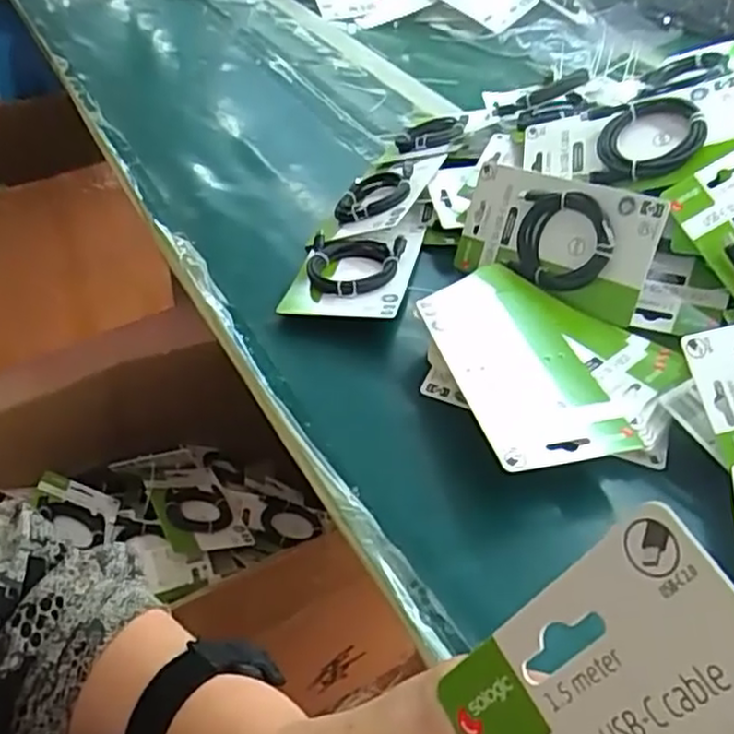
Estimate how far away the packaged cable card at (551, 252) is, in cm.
60.4
